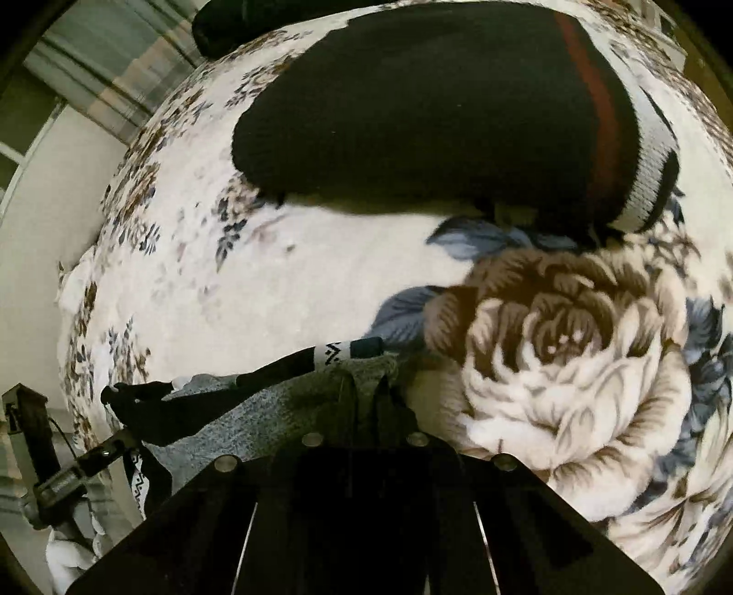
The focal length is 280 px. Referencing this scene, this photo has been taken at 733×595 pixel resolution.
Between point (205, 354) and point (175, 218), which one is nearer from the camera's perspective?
point (205, 354)

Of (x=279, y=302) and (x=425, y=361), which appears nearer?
(x=425, y=361)

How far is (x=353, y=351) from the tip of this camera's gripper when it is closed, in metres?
0.031

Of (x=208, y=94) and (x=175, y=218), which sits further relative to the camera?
(x=208, y=94)

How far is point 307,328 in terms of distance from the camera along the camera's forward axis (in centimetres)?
18.5

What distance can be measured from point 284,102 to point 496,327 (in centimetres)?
21.4

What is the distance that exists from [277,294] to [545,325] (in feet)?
0.583

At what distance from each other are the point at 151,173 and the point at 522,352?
0.713 meters

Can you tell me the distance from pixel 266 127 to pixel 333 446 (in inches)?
8.82

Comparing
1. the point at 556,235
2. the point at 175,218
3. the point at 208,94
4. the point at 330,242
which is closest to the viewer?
the point at 556,235

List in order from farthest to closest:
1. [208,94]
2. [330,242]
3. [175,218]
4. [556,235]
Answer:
[208,94], [175,218], [330,242], [556,235]

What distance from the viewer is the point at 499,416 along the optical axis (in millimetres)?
130

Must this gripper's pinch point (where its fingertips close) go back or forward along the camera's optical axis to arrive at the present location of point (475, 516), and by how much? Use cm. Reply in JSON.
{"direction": "back", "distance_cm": 8.1}

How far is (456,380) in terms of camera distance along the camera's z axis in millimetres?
145

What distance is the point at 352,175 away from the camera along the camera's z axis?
17.1 centimetres

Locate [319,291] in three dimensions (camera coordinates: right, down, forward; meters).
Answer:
(-0.030, -0.013, 0.189)

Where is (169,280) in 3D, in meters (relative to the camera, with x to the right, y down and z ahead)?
(-0.231, -0.036, 0.277)

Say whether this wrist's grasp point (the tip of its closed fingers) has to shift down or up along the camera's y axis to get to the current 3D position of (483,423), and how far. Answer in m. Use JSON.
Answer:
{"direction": "down", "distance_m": 0.023}

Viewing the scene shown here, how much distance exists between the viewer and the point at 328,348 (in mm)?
163

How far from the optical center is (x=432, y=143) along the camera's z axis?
129 millimetres

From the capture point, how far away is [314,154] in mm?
171

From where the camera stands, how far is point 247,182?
26.0 centimetres

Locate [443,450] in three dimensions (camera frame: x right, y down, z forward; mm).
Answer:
(23, 41, 73)

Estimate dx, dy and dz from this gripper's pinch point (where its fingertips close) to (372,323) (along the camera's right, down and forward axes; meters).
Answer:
(0.004, -0.029, 0.039)

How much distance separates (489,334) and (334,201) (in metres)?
0.147

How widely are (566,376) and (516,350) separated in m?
0.034

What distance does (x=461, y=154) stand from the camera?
12.6cm
